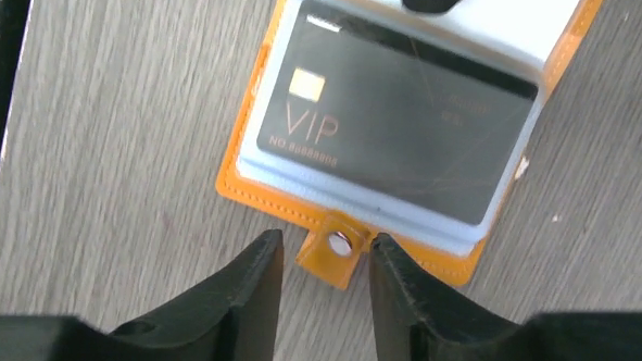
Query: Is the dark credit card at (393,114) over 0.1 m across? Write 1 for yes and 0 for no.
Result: 0
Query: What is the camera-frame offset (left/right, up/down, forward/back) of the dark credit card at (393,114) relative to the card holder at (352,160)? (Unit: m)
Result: 0.014 m to the right, 0.016 m up, 0.005 m back.
